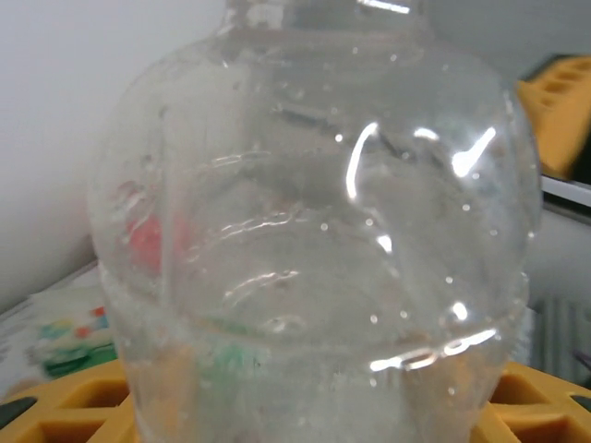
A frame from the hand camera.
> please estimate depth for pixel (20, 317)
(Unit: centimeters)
Approximately 53.6 cm.
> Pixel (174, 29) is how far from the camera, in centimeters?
Depth: 65.0 cm.
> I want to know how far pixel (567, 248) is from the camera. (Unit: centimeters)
The depth is 71.8 cm.
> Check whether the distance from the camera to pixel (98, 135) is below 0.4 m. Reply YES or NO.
NO
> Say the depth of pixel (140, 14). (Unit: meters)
0.583 m, roughly.
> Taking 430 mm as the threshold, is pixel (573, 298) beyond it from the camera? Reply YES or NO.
YES
